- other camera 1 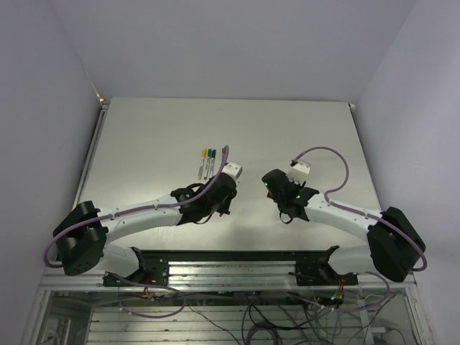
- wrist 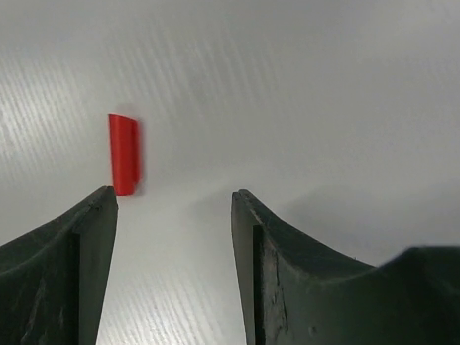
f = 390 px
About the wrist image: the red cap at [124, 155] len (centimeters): 4.0
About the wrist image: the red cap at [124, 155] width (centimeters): 1.5
